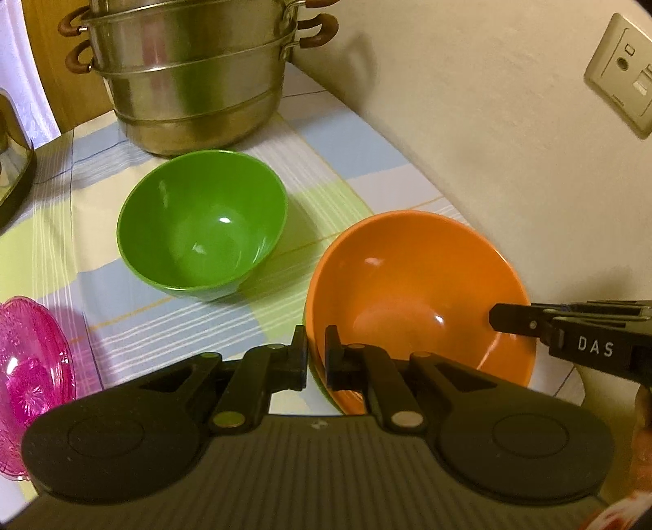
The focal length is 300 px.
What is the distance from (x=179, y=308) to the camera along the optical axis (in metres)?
0.271

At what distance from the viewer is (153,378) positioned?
0.073 metres

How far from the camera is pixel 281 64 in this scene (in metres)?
0.342

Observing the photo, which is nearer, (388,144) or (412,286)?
(412,286)

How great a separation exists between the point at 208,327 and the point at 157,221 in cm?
11.4

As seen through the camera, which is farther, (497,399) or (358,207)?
(358,207)

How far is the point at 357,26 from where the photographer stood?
1.272 ft

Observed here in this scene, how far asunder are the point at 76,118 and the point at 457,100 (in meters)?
0.637

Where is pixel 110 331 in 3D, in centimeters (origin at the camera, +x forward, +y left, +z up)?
(24.6, 20.7, -7.2)

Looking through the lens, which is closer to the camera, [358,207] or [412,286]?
[412,286]

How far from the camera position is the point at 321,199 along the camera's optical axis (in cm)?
36.3

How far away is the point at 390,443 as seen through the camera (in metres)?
0.052

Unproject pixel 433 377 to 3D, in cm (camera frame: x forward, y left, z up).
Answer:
(7.8, -3.3, -3.4)

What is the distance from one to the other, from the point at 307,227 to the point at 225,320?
136 mm

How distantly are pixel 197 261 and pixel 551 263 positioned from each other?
1.307 ft

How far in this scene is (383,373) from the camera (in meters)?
0.083

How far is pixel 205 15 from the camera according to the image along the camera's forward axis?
0.695 ft

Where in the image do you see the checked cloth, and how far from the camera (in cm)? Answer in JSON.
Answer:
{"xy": [338, 163], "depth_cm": 40.1}
